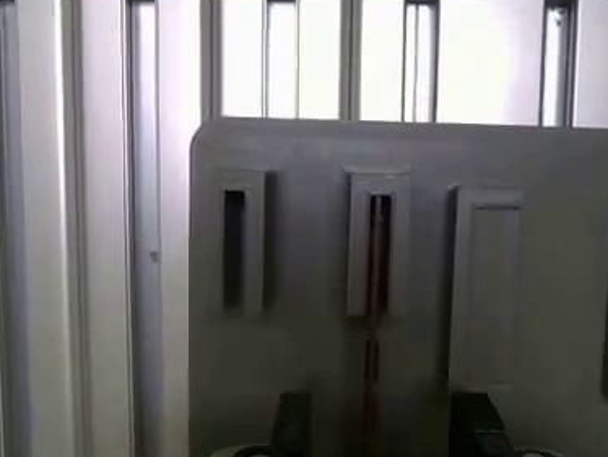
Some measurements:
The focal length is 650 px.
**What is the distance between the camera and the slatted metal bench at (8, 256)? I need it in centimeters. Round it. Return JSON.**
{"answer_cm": 19}

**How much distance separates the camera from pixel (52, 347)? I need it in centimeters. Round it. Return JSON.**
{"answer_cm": 19}

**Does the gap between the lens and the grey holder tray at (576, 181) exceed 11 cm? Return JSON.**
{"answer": true}

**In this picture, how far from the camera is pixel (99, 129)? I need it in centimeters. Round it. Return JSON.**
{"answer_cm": 19}

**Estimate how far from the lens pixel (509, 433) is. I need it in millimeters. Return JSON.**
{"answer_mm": 181}

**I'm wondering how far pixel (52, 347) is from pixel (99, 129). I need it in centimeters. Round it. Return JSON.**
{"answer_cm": 7}

